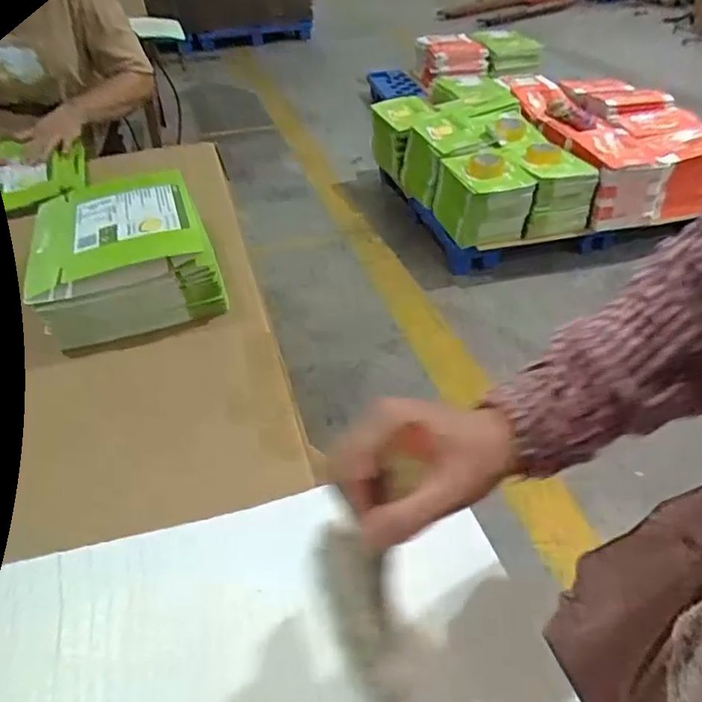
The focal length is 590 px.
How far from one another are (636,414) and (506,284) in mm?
1952

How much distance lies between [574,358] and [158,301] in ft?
1.885

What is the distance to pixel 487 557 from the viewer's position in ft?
1.548

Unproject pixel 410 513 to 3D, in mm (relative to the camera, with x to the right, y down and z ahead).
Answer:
(30, 84, 301)

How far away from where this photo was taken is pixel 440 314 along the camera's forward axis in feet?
6.322

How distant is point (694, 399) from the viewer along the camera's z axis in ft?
1.161

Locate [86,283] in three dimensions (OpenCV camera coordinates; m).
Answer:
(-0.322, -0.082, 0.713)

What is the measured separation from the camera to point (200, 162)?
140.4 cm

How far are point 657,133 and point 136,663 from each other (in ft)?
9.032

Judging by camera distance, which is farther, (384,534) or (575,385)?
(575,385)

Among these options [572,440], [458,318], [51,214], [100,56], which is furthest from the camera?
[458,318]

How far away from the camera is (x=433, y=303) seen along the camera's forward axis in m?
1.996

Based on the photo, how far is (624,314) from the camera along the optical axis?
0.362 meters

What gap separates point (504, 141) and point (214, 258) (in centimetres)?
193.1

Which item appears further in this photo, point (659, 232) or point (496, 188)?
point (659, 232)

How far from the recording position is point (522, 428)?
32.8 centimetres

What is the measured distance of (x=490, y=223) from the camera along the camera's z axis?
2114 millimetres

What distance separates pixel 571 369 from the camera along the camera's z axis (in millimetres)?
341

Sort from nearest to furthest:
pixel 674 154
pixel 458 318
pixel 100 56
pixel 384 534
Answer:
pixel 384 534 < pixel 100 56 < pixel 458 318 < pixel 674 154

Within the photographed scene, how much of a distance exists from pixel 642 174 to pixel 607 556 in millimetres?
1893

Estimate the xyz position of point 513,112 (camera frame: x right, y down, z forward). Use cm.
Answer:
(71.7, -105.3, 258.9)

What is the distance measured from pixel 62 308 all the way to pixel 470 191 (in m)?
1.669
